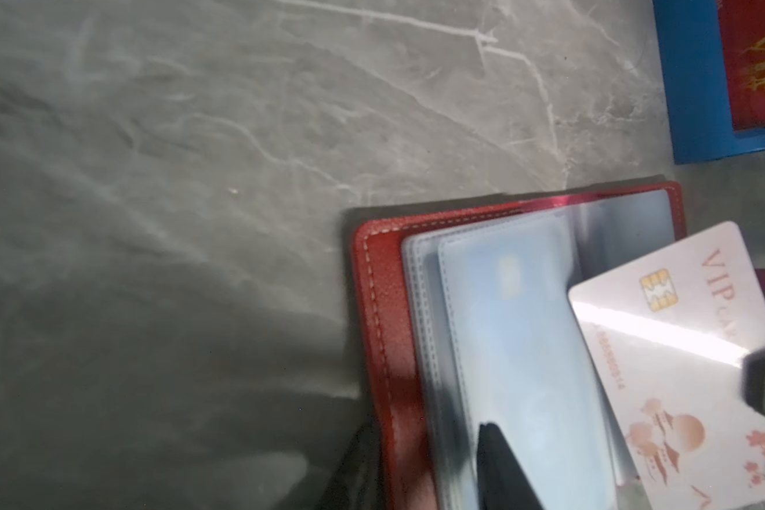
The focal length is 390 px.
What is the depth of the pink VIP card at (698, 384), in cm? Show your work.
Real span: about 8.1 cm
Edges: (650, 254), (743, 506)
Span in the image = sqrt((743 - 650)^2 + (506 - 254)^2) = 269 px
Depth = focal length * real span / span in the image = 390 * 8.1 / 269 = 11.7 cm
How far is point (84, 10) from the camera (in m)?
0.074
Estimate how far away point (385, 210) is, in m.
0.105
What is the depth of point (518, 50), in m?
0.136
